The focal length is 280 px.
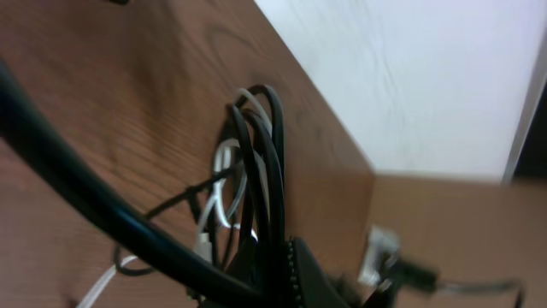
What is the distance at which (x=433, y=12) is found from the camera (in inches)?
14.58

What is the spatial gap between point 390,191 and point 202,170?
748 mm

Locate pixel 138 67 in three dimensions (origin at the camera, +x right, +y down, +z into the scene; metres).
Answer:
(-0.144, -0.091, 0.289)

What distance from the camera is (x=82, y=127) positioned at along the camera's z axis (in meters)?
0.251

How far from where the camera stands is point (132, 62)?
0.931 ft

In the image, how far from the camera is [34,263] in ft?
0.750

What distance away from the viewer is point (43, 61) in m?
0.225

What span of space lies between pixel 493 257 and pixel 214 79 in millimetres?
845

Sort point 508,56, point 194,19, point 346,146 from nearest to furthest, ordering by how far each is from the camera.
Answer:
point 194,19 < point 508,56 < point 346,146

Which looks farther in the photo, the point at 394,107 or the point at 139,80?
the point at 394,107

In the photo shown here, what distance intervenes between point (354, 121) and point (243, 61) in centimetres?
38.4

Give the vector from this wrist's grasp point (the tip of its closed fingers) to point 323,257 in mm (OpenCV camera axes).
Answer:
(118, 218, 585)

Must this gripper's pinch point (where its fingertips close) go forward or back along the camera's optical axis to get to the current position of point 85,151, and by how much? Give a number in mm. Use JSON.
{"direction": "forward", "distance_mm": 159}

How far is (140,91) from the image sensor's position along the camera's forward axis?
0.960 ft

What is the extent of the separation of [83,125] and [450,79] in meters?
0.541

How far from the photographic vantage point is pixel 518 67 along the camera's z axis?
0.421m

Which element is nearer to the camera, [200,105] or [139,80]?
[139,80]

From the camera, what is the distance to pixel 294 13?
1.415ft

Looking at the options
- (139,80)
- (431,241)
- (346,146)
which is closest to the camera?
(139,80)

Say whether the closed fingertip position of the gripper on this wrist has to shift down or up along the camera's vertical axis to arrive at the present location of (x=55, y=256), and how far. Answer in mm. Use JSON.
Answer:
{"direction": "down", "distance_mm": 55}

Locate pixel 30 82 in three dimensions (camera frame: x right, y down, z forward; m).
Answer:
(-0.196, -0.057, 0.220)

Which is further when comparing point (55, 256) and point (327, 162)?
point (327, 162)

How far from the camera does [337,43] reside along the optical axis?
467 millimetres

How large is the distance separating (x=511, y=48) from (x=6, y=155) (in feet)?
1.944

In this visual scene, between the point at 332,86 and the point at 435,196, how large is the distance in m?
0.535

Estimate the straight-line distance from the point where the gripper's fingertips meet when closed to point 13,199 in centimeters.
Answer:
23.8

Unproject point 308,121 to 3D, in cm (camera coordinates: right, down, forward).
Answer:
(6.8, -7.0, 58.1)
